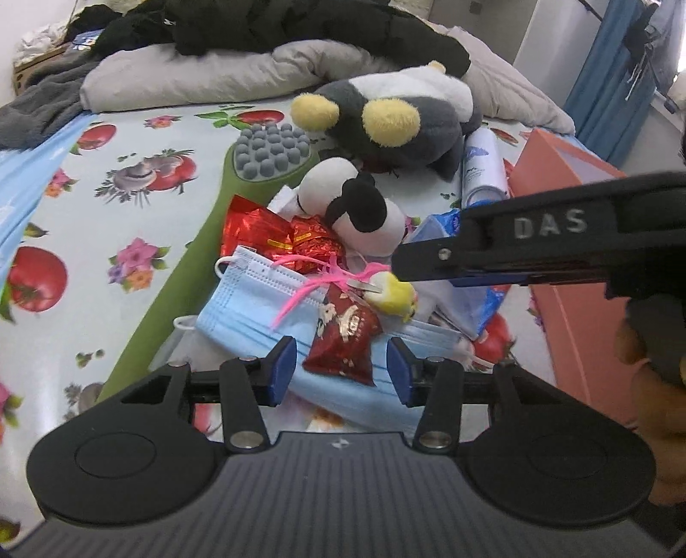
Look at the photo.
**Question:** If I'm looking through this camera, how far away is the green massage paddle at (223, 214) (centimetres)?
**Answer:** 25.3

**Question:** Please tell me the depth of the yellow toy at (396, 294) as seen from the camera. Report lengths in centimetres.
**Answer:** 21.2

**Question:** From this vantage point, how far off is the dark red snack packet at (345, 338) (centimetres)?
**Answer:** 19.3

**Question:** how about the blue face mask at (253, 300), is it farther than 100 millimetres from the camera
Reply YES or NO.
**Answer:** YES

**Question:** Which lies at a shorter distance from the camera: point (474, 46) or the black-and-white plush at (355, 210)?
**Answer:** black-and-white plush at (355, 210)

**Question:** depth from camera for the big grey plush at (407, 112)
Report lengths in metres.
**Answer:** 0.273

